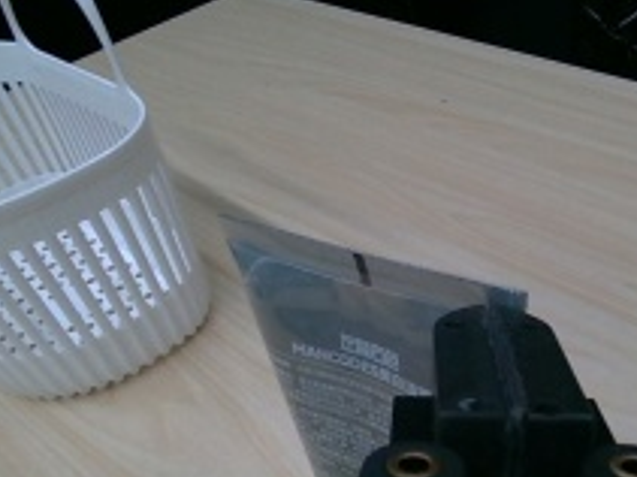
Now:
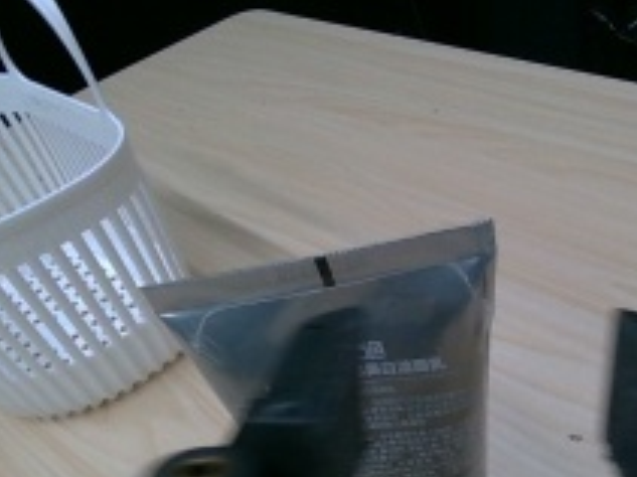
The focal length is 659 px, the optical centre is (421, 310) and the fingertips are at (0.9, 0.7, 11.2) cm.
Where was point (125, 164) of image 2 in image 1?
[146, 144]
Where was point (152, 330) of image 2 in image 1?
[163, 313]
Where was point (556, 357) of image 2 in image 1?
[572, 354]
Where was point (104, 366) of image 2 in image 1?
[112, 348]
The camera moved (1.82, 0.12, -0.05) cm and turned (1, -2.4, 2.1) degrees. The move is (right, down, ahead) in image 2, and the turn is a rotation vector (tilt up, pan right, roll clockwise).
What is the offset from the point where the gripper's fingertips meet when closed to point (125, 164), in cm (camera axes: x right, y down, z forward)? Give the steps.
Match in image 1: (146, 144)
Lens distortion: small
Without the rotation = (146, 144) rotated by (-1, 2.4, -2.1) degrees = (173, 168)
Disparity in x = 173 - 125 = 48 px
Pixels from centre = 173 - 421 = -248 px
Depth = (focal length * move right - pixels from centre * move ahead) / disparity = (659 * 1.82 - (-248) * (-0.05)) / 48 = (1199.38 - 12.4) / 48 = 1186.98 / 48 = 24.7 cm
Right of the camera = (x - centre x) * depth / focal length = (125 - 421) * 24.7 / 659 = -11.1 cm
Down from the camera = (y - centre y) * depth / focal length = (164 - 310) * 24.7 / 659 = -5.5 cm
From the fingertips = (right, down, depth) - fingertips = (-11.1, -5.5, 24.7) - (0.9, 0.7, 11.2) = (-12.0, -6.2, 13.5) cm
Would the fingertips close on that exact spot? no
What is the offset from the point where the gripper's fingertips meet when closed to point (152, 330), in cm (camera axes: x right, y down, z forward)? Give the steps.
Match in image 1: (163, 313)
Lens distortion: small
Without the rotation = (163, 313) rotated by (-1, 2.4, -2.1) degrees = (195, 333)
Disparity in x = 195 - 152 = 43 px
Pixels from centre = 195 - 421 = -226 px
Depth = (focal length * move right - pixels from centre * move ahead) / disparity = (659 * 1.82 - (-226) * (-0.05)) / 43 = (1199.38 - 11.3) / 43 = 1188.08 / 43 = 27.6 cm
Right of the camera = (x - centre x) * depth / focal length = (152 - 421) * 27.6 / 659 = -11.3 cm
Down from the camera = (y - centre y) * depth / focal length = (330 - 310) * 27.6 / 659 = 0.8 cm
From the fingertips = (right, down, depth) - fingertips = (-11.3, 0.8, 27.6) - (0.9, 0.7, 11.2) = (-12.2, 0.1, 16.4) cm
Would the fingertips close on that exact spot? no
